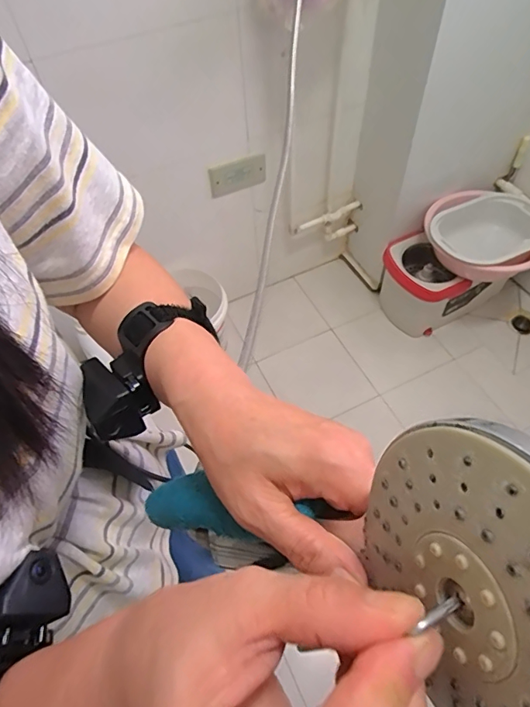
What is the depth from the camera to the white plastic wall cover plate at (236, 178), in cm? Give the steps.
Edges: (209, 184), (265, 166)
True span across the line of sight ≈ 17.0 cm
Span in pixels = √((265 - 209)² + (184 - 166)²) = 59 px
Focal length ≈ 450 px
Distance = focal length · true span / span in pixels = 450 · 17.0 / 59 = 129.7 cm
